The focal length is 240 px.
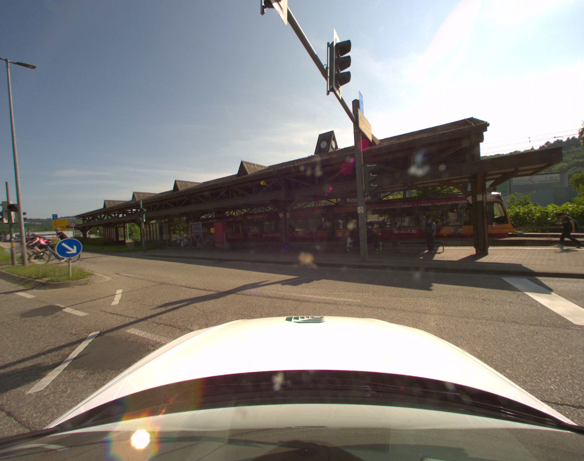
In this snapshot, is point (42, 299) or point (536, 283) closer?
point (536, 283)

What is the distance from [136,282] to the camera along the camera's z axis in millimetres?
7631

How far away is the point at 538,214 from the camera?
59.3ft

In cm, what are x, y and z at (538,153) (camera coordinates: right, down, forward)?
(779, -240, 710)

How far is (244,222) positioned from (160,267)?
17.8m

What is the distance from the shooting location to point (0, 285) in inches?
322

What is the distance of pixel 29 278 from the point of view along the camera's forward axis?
27.7ft

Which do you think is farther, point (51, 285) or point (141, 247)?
point (141, 247)

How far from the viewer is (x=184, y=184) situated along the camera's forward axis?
25.5m

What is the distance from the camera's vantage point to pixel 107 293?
6.24m

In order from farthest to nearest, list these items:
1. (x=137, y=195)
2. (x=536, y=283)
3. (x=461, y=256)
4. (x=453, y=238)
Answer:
(x=137, y=195)
(x=453, y=238)
(x=461, y=256)
(x=536, y=283)

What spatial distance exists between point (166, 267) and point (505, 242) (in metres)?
18.4

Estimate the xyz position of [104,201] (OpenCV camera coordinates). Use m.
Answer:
(-28.25, -4.39, 36.84)

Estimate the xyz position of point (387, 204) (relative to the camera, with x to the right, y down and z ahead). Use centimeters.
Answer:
(782, -211, 1887)

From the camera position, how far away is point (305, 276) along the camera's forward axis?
24.3ft

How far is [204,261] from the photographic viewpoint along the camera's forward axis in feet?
39.3

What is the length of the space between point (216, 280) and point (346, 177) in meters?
15.2

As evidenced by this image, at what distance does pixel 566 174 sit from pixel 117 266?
68.8m

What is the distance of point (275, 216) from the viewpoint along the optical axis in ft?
83.6

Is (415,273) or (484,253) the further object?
(484,253)

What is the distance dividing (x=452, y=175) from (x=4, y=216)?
20926mm

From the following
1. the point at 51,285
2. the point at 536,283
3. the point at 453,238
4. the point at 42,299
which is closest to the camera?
the point at 536,283

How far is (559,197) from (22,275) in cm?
5887
